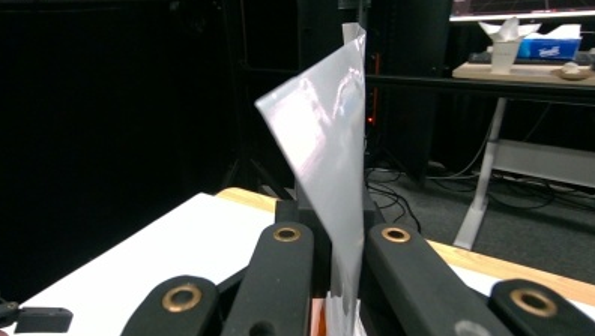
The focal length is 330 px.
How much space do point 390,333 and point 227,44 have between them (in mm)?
1441

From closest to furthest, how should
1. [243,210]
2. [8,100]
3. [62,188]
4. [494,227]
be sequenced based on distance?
[243,210], [8,100], [62,188], [494,227]

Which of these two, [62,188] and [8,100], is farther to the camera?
[62,188]

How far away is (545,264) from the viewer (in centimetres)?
128.6

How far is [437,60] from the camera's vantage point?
4.448 feet

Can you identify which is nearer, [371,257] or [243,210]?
[371,257]

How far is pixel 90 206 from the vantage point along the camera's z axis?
1060 mm

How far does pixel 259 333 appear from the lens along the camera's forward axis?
0.164 ft

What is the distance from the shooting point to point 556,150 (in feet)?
4.42

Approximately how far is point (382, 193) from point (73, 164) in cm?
144.3

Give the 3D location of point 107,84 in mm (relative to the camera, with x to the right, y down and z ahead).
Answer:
(-613, -269, 1043)

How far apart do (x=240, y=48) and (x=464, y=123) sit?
1.25m

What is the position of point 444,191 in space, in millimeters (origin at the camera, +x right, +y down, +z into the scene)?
(809, 129, 1809)

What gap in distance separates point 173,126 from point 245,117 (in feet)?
1.11

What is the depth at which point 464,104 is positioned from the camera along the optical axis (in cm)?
175.8

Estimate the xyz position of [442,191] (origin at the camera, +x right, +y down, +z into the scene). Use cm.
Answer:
(80.2, 12.9, 181.0)

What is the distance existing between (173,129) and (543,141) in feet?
5.46

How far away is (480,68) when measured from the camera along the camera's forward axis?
110.3 centimetres

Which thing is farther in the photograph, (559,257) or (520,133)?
(520,133)

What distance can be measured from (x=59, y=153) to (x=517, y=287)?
1171 millimetres

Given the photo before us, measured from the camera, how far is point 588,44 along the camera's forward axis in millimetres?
1234

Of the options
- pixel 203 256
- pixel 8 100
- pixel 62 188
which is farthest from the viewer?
pixel 62 188

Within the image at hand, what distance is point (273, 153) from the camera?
1584mm
